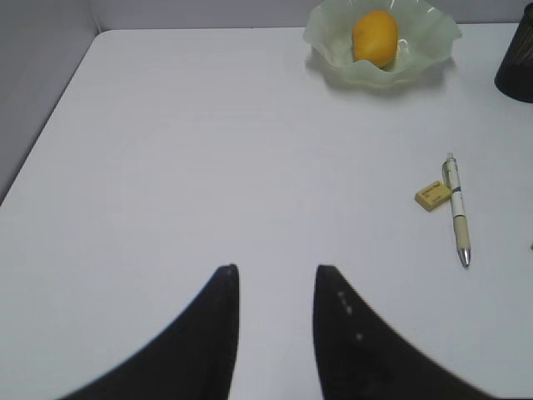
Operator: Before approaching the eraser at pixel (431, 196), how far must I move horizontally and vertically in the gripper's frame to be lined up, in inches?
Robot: 6.6 in to the right, 3.6 in down
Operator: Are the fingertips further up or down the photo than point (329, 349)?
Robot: up
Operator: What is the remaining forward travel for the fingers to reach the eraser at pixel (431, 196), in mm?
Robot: about 295 mm
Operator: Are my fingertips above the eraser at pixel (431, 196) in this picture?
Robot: no
